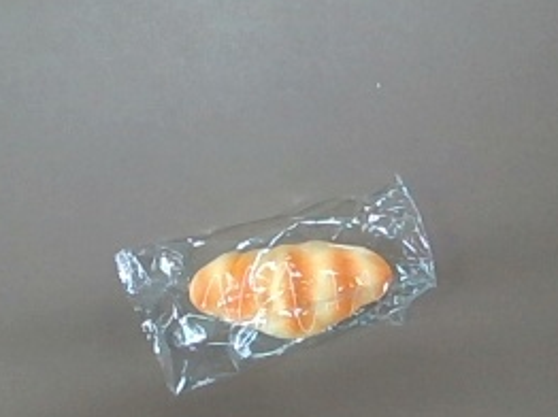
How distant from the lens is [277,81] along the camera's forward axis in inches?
21.43

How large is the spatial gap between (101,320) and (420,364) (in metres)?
0.222

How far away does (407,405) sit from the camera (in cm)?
57.3

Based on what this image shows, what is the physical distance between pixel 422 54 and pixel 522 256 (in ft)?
0.499

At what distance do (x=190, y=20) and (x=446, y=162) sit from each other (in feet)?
0.630

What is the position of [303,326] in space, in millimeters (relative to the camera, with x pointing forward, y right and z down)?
(542, 16, 78)

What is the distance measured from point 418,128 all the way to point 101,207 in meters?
0.217

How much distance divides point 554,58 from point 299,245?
207mm

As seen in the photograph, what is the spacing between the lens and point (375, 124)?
0.550 m

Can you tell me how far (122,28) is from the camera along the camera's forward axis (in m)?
0.537

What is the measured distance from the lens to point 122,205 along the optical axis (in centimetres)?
55.1

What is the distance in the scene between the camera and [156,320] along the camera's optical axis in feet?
1.828

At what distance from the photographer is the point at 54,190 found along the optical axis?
1.798 feet

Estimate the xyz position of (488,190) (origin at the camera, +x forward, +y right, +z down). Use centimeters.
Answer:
(55.8, 14.0, -1.1)

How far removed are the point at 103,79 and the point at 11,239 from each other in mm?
124

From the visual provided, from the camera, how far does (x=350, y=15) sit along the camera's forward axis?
0.541 meters

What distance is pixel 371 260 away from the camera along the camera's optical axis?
546 millimetres

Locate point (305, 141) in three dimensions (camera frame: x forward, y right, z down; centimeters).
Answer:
(55.0, 1.7, -4.4)
